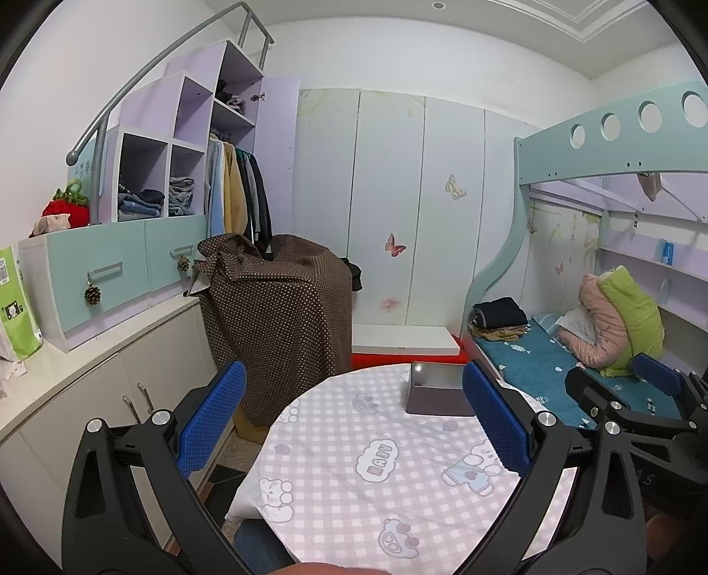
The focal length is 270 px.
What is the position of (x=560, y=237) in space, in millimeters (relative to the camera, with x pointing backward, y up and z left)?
(-1459, 326, -1419)

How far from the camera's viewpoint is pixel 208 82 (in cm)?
80.2

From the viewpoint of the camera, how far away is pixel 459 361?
4.409 ft

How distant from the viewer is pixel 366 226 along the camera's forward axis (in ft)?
5.076

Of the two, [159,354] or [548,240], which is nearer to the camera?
[159,354]

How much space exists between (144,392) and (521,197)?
202.3cm

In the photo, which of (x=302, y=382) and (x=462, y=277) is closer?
(x=302, y=382)

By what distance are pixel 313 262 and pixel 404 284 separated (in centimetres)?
72.4

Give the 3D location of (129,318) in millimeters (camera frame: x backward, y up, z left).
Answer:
(-610, -104, 684)

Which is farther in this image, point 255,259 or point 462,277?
point 462,277

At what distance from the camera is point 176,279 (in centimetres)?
84.0

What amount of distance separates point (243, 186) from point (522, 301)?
1820 millimetres

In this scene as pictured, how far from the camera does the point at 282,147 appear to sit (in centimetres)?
138.4

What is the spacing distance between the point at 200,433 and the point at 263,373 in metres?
0.978

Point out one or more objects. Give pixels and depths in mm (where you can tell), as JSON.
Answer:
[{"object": "counter", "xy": [89, 362]}, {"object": "box", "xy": [436, 389], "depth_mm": 448}]

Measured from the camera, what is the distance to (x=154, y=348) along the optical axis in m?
0.617

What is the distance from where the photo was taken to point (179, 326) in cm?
75.1

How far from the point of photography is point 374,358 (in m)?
1.369
